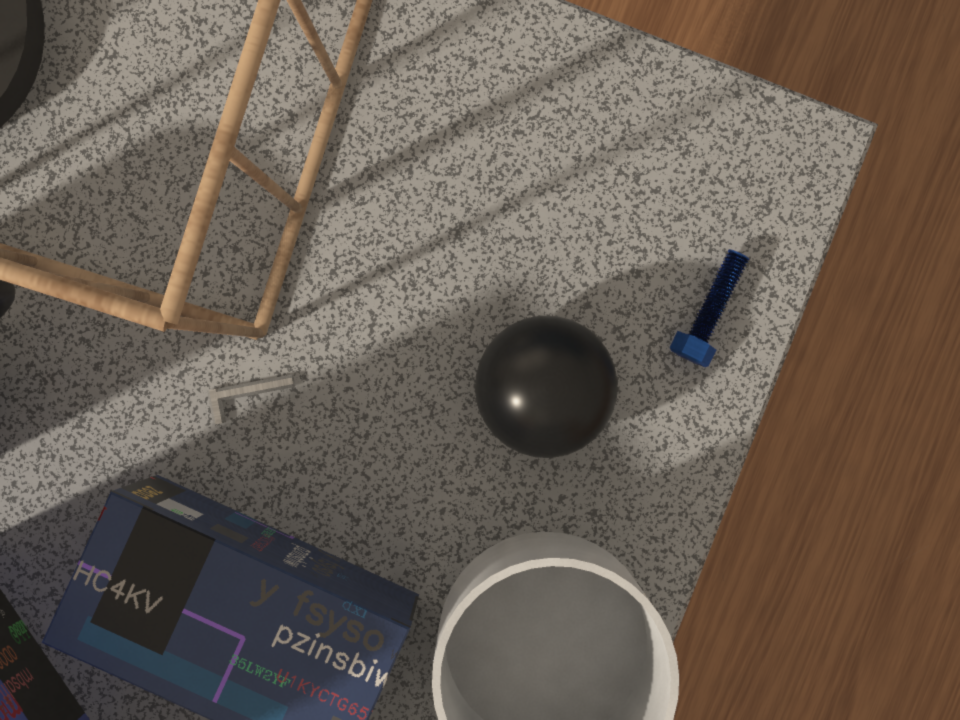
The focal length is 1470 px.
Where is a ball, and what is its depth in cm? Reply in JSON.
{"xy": [546, 386], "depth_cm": 55.6}
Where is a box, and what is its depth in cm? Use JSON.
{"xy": [228, 611], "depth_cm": 53.3}
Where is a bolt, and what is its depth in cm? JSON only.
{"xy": [710, 312], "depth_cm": 60.2}
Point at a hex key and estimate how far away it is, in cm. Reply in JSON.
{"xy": [243, 392], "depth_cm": 60.8}
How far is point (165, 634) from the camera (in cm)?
53.3
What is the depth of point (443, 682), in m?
0.557
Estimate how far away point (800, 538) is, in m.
1.470
